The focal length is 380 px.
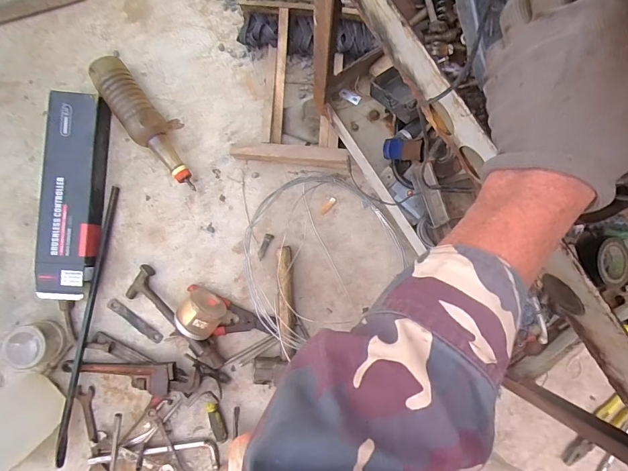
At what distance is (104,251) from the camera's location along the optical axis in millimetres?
764

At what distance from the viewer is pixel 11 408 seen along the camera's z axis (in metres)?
0.66

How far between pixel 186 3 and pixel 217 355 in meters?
0.74

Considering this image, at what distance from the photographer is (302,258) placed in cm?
80.8

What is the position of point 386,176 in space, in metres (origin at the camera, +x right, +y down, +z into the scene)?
(0.139, -0.114, 0.726)

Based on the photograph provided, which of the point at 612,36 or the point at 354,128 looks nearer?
the point at 612,36

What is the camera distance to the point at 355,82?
0.73 meters

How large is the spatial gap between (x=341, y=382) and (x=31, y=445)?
0.82 meters

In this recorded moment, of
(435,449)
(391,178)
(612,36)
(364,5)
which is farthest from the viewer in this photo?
(391,178)

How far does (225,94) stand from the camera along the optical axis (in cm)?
80.5

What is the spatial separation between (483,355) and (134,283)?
728 mm

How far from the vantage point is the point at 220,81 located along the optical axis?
803mm

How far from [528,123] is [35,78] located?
913mm

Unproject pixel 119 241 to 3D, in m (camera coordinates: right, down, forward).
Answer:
(-0.402, 0.013, 0.781)

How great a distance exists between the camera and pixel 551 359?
68.4cm

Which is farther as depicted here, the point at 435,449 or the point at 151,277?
the point at 151,277

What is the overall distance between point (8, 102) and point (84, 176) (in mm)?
227

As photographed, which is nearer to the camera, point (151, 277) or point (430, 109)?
point (430, 109)

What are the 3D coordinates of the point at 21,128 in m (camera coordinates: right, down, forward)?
(-0.592, -0.216, 0.763)

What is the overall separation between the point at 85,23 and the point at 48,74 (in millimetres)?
130

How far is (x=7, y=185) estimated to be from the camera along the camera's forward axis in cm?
74.5

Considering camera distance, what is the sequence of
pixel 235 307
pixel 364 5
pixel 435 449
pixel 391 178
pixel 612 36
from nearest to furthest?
pixel 435 449 → pixel 612 36 → pixel 364 5 → pixel 391 178 → pixel 235 307

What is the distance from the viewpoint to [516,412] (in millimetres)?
834
